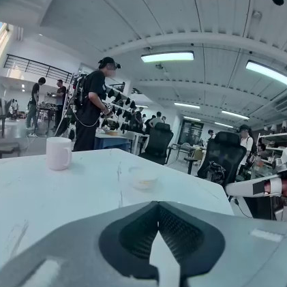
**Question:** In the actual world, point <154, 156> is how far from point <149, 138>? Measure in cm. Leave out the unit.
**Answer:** 41.8

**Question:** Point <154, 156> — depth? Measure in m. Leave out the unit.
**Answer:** 2.052

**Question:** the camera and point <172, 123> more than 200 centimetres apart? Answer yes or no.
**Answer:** yes

